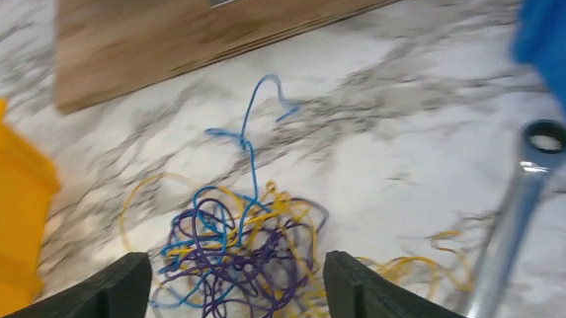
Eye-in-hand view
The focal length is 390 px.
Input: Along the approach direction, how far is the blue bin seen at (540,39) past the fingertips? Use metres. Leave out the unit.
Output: 0.189
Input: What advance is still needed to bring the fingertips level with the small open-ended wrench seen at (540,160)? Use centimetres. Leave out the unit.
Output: 10.5
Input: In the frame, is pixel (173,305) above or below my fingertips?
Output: below
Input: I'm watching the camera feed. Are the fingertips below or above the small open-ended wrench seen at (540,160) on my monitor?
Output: below
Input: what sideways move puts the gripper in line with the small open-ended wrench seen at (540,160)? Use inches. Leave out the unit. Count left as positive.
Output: -7.7
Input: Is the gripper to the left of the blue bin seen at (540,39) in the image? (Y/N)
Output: Y
